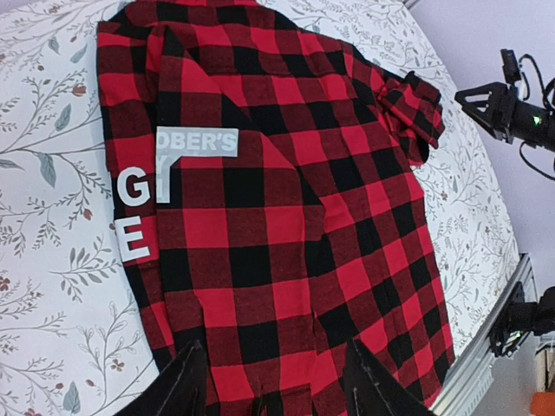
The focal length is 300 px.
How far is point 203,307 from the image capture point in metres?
0.241

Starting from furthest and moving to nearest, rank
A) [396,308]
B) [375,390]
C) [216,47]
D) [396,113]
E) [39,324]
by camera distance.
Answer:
[396,113] → [396,308] → [216,47] → [39,324] → [375,390]

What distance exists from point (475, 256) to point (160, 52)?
1.859ft

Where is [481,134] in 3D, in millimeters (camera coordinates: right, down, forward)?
(486, -163, 565)

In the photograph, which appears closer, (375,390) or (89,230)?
(375,390)

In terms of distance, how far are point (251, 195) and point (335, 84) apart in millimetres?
213

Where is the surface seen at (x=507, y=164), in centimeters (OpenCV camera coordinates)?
(54.5, -9.3, 54.0)

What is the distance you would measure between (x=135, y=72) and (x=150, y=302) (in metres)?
0.223

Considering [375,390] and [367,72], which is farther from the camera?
[367,72]

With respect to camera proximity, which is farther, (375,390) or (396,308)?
(396,308)

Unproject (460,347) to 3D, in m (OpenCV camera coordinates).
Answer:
(0.307, 0.236, 0.382)

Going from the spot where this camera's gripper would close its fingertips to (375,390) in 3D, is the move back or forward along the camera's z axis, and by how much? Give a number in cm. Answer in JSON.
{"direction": "back", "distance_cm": 3.2}

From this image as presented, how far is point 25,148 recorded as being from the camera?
21.0 centimetres

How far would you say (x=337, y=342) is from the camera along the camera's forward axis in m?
0.289

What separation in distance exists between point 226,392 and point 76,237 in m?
0.192

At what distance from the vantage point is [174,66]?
244mm

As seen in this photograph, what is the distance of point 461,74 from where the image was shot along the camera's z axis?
580mm

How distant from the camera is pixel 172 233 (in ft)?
0.800

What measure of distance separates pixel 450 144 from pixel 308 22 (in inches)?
13.25

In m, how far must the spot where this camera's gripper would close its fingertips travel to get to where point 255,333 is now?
0.176

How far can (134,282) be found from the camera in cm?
22.4

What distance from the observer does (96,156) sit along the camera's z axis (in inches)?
9.45

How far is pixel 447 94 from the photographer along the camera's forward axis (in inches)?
20.94

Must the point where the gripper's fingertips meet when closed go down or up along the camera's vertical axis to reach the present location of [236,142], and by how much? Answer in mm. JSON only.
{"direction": "up", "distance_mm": 109}

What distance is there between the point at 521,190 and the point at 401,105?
425 mm

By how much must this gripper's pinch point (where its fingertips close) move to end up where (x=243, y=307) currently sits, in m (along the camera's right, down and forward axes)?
(-0.029, 0.042, 0.162)

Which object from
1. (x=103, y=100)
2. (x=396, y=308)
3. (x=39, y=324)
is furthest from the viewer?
(x=396, y=308)
